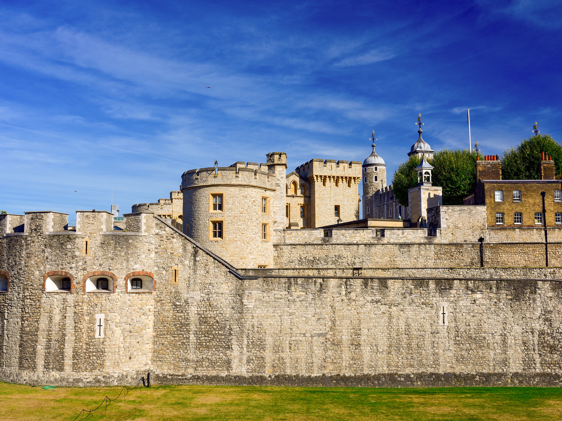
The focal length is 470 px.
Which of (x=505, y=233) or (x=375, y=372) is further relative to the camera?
(x=505, y=233)

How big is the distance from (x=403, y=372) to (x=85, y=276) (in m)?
16.0

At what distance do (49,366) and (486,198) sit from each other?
30.4 meters

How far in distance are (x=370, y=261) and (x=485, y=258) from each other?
7.28 meters

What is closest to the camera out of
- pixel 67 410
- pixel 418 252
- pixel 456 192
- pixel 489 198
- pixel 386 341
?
pixel 67 410

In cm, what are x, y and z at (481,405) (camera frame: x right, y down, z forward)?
(854, 831, 2016)

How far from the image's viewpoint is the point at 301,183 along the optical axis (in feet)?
171

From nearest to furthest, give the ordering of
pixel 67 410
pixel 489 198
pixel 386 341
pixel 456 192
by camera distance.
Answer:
pixel 67 410, pixel 386 341, pixel 489 198, pixel 456 192

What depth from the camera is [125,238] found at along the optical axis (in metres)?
23.2

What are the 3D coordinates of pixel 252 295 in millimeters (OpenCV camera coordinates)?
(-1366, 4145, 23049)

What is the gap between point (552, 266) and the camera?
28.8m

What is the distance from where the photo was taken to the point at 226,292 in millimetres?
23129

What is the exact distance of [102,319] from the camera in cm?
2270

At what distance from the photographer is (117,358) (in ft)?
74.2

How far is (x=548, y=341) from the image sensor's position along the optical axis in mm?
22994

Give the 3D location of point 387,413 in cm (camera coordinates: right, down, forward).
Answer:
(433, 832, 1934)

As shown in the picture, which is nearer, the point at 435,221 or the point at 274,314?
the point at 274,314

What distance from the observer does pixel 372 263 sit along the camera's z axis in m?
29.1

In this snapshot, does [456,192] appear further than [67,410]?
Yes

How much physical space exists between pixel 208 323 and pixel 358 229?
1138cm

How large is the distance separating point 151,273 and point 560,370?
2053 cm

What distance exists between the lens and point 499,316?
75.8ft

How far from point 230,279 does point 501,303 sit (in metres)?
13.3
